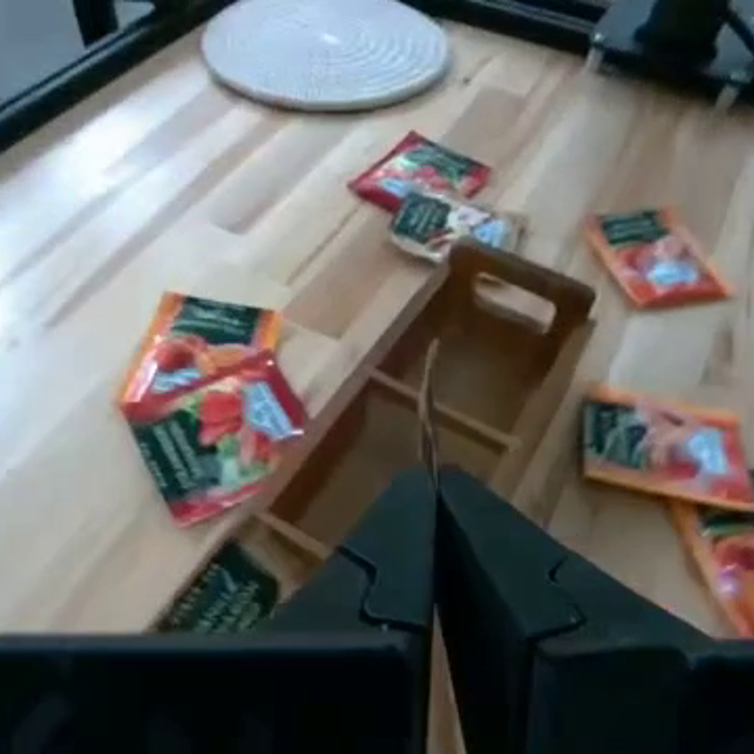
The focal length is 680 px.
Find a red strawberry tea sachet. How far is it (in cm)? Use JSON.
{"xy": [214, 432], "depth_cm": 30.9}
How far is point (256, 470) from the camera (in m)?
0.303
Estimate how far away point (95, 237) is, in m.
0.400
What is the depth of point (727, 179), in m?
0.468
